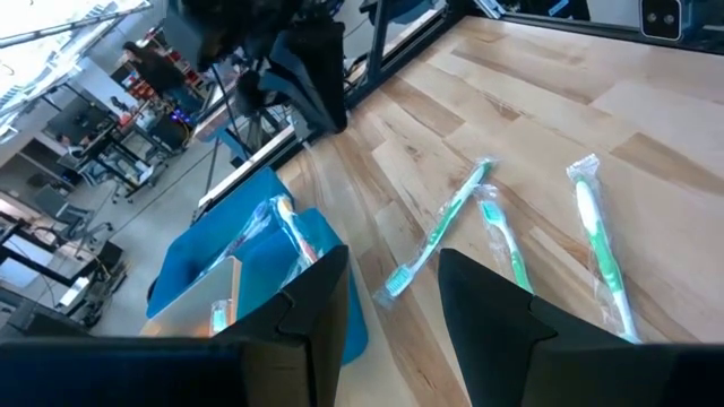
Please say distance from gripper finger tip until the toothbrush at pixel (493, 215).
Close to 0.273m.
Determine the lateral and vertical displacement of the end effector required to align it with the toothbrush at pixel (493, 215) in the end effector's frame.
It's 0.115m right and 0.074m down in the gripper's frame.
